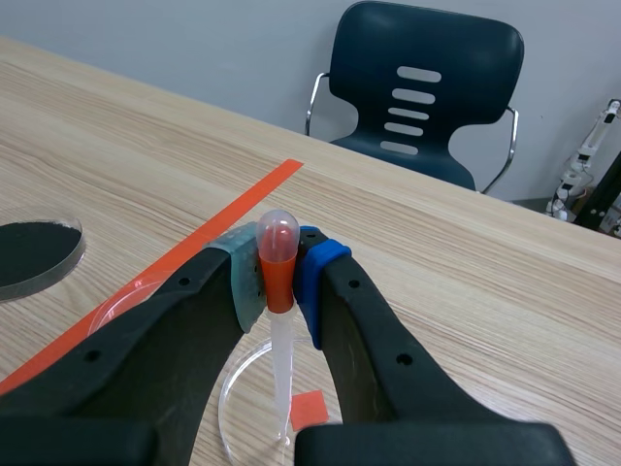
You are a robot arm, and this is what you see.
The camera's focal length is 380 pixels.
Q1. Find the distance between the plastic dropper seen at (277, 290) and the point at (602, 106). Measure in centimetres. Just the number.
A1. 159

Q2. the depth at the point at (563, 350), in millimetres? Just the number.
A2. 261

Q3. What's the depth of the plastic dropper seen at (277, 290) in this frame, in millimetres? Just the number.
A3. 103

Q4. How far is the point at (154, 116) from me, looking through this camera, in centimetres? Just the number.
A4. 47

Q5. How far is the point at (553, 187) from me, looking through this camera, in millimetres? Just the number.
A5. 1597

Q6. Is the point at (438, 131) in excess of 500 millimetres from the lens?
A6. yep

